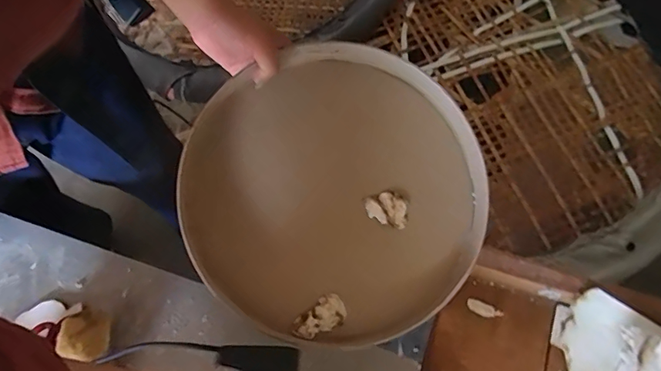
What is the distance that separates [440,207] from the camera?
49.1cm

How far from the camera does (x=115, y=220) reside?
1.076 m

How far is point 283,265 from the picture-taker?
1.644 feet

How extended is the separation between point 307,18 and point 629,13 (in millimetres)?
729

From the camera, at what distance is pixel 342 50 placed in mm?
498

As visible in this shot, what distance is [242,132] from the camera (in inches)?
20.04

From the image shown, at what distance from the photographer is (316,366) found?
52.1 centimetres

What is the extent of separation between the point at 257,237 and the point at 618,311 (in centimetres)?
38.8

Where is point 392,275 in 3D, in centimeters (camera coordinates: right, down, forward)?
(6.5, 9.3, 47.9)

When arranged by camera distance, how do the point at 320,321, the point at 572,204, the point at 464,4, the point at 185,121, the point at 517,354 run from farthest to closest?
the point at 464,4 → the point at 185,121 → the point at 572,204 → the point at 517,354 → the point at 320,321

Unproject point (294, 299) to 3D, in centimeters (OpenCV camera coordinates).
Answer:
(-3.8, 12.1, 49.0)

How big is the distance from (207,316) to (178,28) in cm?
78.7

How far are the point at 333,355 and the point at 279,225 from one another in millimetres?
164

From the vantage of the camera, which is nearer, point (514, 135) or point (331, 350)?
point (331, 350)

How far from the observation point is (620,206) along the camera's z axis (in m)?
0.843

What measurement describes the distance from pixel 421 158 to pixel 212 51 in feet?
0.821

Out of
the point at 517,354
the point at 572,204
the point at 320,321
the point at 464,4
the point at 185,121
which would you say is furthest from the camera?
the point at 464,4

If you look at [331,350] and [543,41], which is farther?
[543,41]

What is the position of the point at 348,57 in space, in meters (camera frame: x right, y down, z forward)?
(0.020, -0.140, 0.502)

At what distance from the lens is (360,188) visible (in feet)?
1.614

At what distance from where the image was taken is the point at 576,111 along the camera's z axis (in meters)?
0.919

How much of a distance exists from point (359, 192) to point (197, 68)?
0.664 metres
